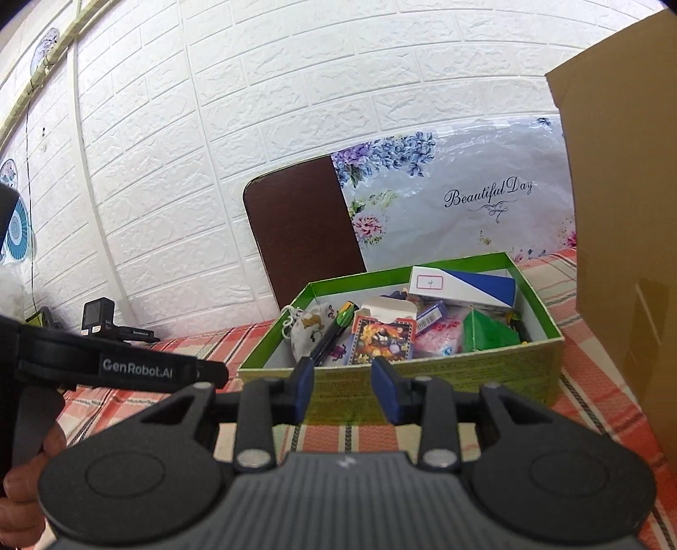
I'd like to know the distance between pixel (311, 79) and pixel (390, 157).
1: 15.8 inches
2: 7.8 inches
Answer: 2
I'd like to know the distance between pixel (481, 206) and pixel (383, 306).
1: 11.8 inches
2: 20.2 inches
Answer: 1
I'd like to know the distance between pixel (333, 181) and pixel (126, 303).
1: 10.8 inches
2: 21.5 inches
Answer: 2
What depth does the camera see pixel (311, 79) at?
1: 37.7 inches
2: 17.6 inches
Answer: 2
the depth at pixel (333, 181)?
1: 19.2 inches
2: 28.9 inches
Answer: 1
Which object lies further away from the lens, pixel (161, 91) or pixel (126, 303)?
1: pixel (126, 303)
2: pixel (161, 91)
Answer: 1
